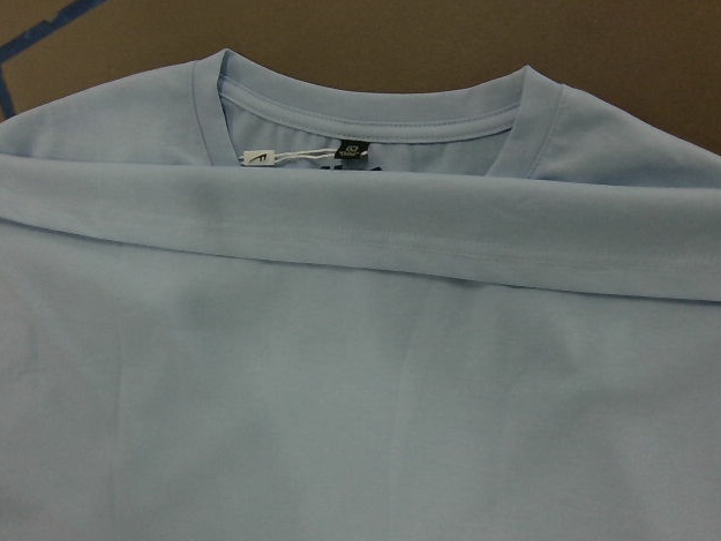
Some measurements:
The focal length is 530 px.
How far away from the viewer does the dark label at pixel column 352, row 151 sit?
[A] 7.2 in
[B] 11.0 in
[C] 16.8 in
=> [B]
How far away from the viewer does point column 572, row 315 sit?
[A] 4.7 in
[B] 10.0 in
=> [B]
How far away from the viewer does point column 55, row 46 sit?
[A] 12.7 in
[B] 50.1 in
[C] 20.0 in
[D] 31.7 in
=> [A]
